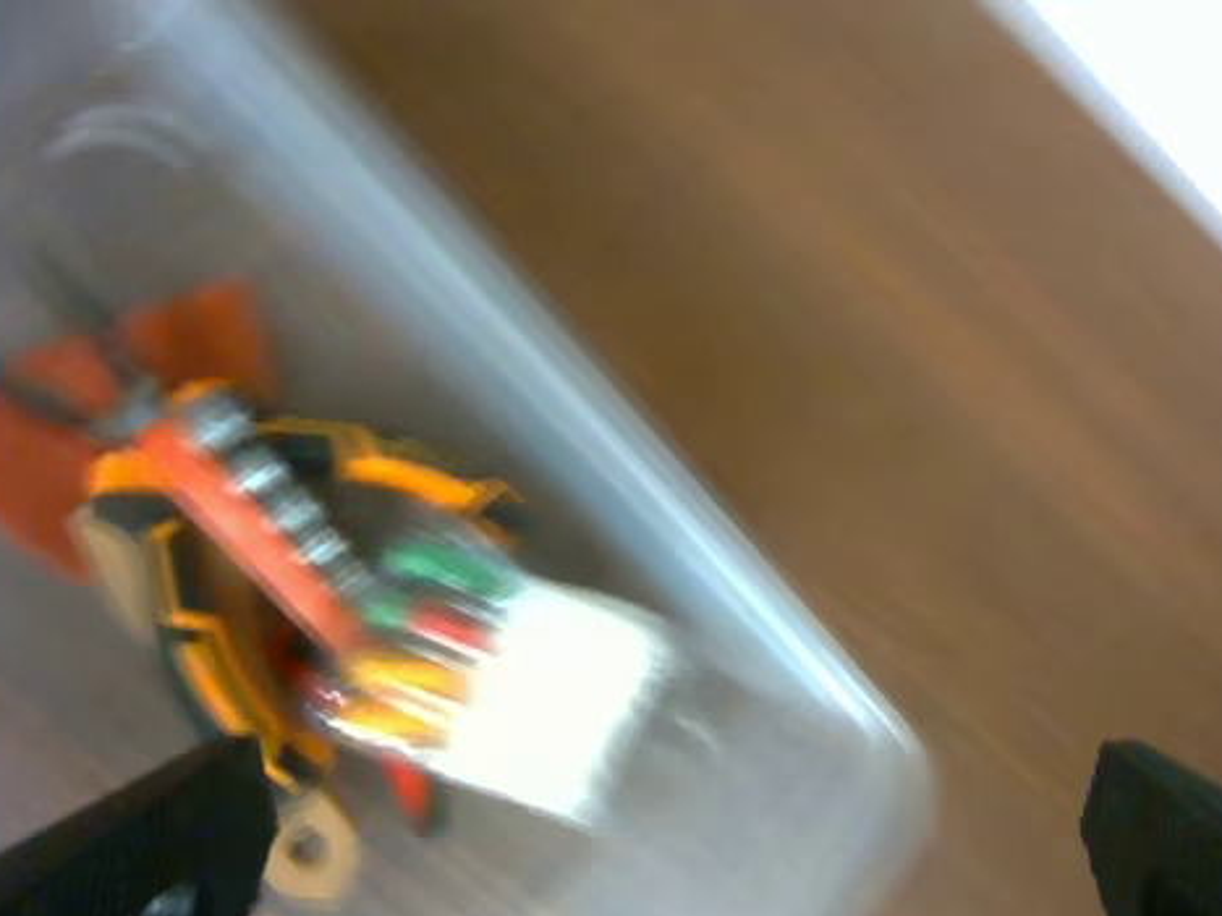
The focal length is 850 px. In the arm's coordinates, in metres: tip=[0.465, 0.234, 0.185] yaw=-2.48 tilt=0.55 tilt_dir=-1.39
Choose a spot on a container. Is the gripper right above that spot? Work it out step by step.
Container: at (9, 710)
Going straight down, the gripper lands at: (525, 618)
Error right in the image ≈ -0.145 m
Error up in the image ≈ -0.030 m
Image right, in the arm's axes = (cos(yaw), sin(yaw)) = (cos(-2.48), sin(-2.48)) = (-0.789, -0.614)
Image up, in the arm's axes = (-sin(yaw), cos(yaw)) = (0.614, -0.789)
Move = error right × image right + error up × image up = -0.145 × (-0.789, -0.614) + (-0.030) × (0.614, -0.789) = (0.096, 0.113) m
New position = tip + move = (0.465, 0.234) + (0.096, 0.113) = (0.561, 0.347) m
Length of the move = √(0.096² + 0.113²) = 0.148 m
Lined up (within 0.02 m)? 0.148 ≥ 0.02, so no
